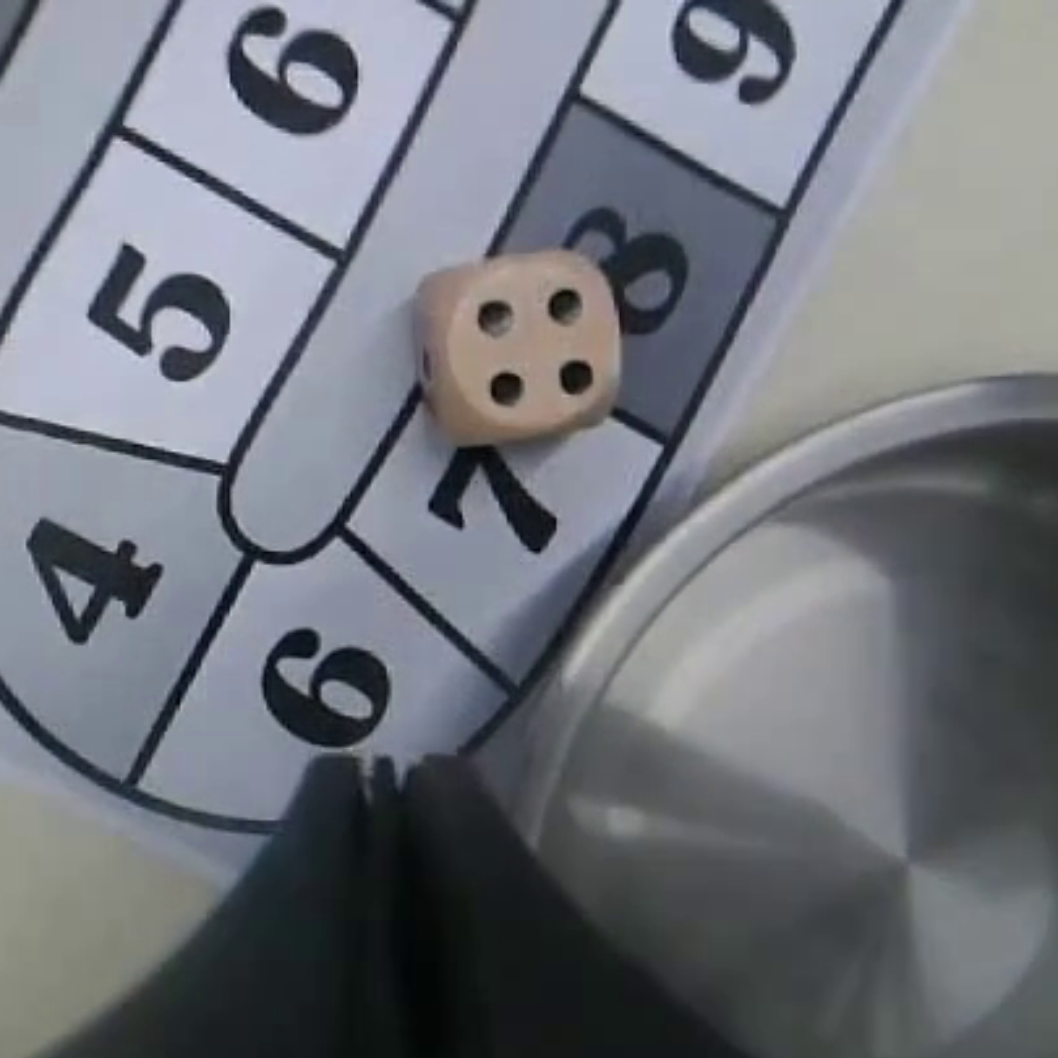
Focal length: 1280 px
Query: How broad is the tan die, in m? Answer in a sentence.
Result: To grasp the tan die, the gripper must open about 0.032 m.
